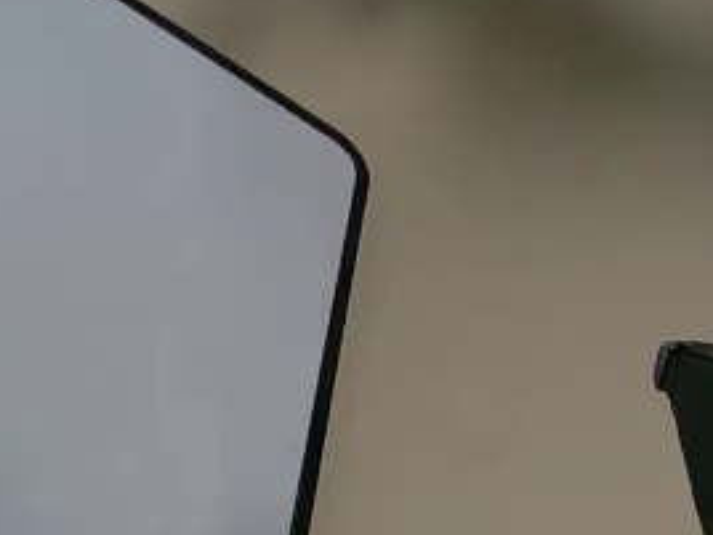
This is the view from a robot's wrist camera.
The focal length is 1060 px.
Input: Compare the spot at column 440, row 158 with the spot at column 344, row 373: which one is closer to the camera?
Output: spot at column 344, row 373
Input: What is the direct line distance between the spot at column 379, row 150 and the spot at column 254, row 11, in inches?
Output: 4.3
Input: Range to the spot at column 379, row 150, in inches?
Output: 13.9
Input: Please report the distance between the lens and the spot at column 583, row 115. Give it in inches.
Output: 14.3
Input: Tell me how far into the scene the spot at column 299, row 262 sits, measured from the camera. Give it in inches.
Output: 11.9
